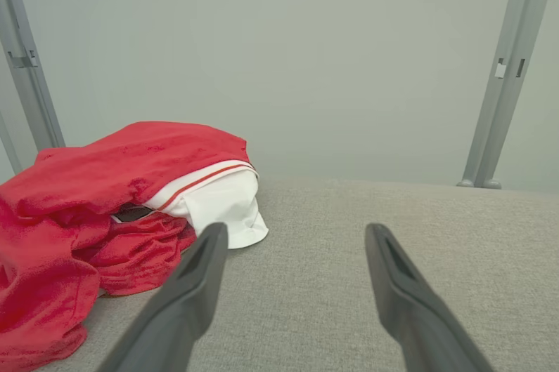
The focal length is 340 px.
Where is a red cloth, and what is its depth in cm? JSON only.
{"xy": [66, 253], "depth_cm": 22.5}
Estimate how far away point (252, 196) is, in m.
0.329
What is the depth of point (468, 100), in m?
0.696
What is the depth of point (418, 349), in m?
0.073
